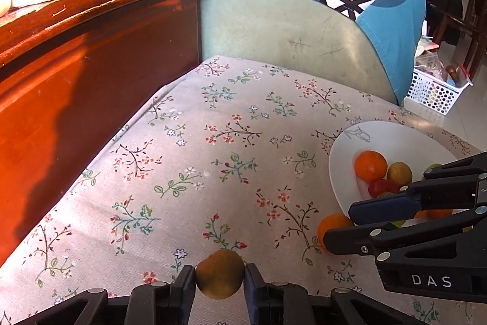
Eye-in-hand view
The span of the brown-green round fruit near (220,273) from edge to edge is 2.7 cm.
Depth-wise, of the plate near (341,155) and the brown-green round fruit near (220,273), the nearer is the brown-green round fruit.
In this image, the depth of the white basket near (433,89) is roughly 91.2 cm.
